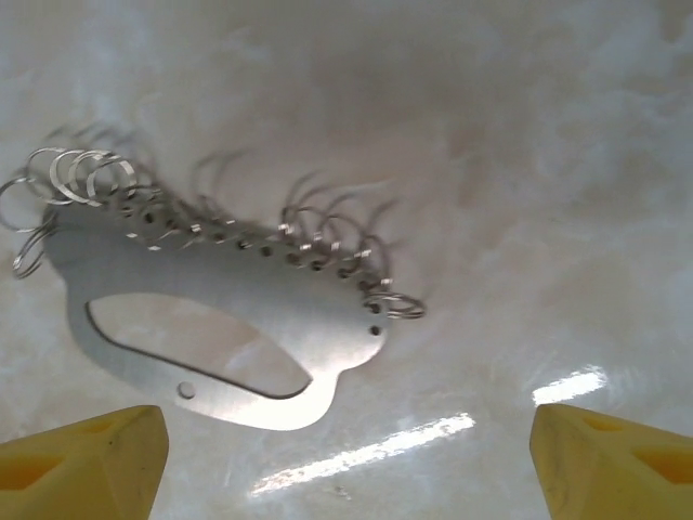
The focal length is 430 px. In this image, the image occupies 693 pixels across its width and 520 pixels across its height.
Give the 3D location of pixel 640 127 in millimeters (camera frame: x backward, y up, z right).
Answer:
(-132, 43, 92)

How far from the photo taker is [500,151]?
0.465 ft

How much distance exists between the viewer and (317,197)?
15.7 cm

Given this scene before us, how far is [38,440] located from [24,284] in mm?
150

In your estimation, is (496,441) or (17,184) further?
(17,184)

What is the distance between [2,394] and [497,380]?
231 millimetres

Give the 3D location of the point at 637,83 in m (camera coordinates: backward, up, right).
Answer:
(-0.130, 0.056, 0.090)

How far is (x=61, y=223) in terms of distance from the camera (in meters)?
0.181

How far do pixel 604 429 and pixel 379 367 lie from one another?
9.5cm

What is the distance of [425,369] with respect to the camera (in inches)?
6.33

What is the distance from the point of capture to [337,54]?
5.77 inches

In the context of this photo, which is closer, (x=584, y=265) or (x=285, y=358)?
(x=584, y=265)

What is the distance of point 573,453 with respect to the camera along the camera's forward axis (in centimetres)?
7.7

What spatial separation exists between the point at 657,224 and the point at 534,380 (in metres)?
0.066

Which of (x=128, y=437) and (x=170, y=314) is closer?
(x=128, y=437)

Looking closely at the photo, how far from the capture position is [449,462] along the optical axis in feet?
0.543

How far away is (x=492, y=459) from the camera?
0.162m
